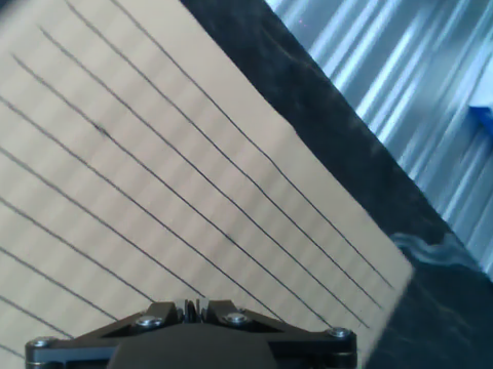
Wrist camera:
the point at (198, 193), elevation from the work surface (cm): 0
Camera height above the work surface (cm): 29
